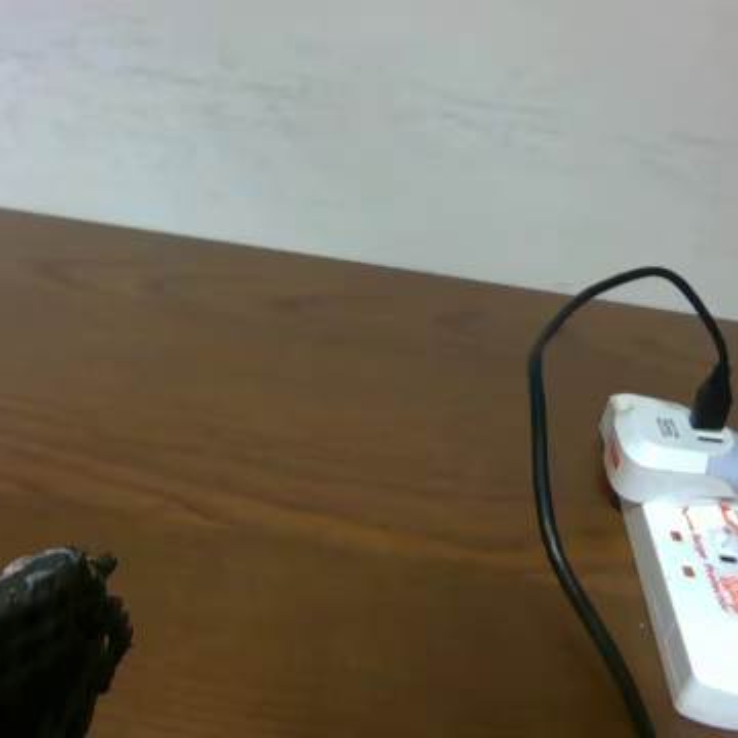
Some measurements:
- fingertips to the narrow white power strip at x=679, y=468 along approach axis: 8.6 in
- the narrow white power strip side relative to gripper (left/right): right
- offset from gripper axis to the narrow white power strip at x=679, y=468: 5.2 in right, 4.7 in down
